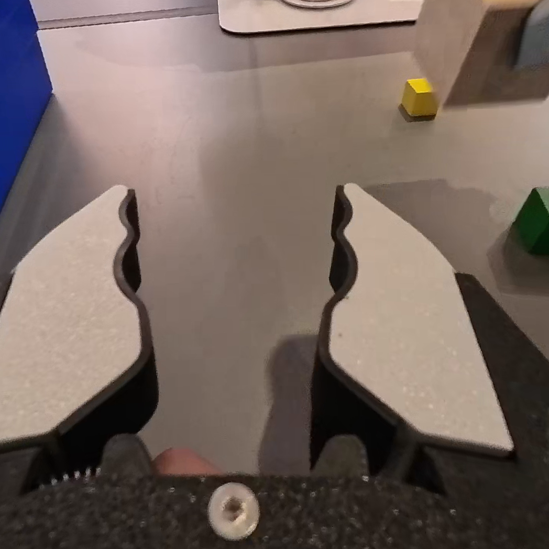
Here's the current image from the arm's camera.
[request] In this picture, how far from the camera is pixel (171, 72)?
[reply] Around 0.354 metres.
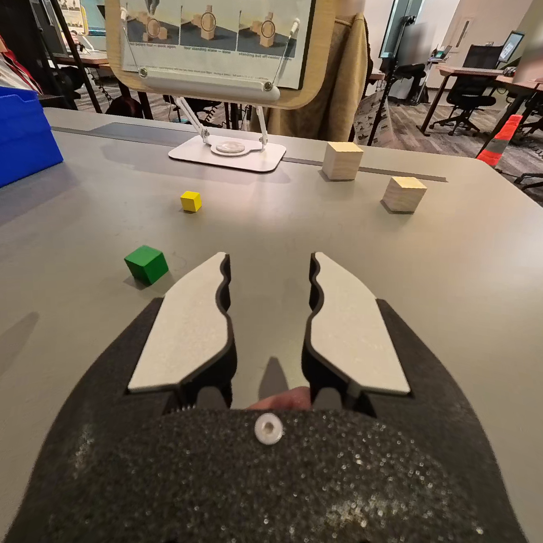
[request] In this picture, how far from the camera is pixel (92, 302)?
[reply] Around 0.212 metres.
